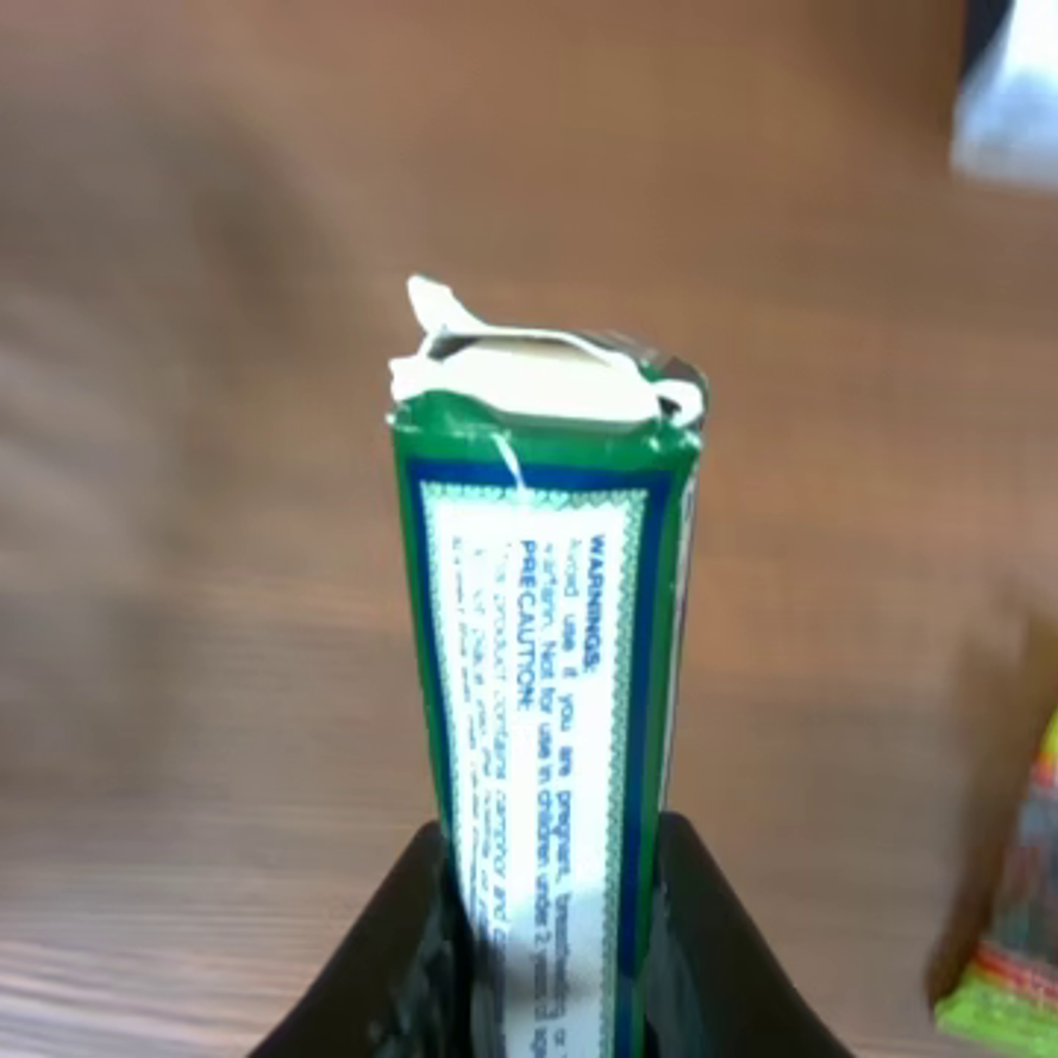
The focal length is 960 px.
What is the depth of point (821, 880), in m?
0.35
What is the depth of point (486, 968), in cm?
8.0
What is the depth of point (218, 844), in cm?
34.0
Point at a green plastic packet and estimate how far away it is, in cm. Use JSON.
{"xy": [548, 427], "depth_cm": 6.3}
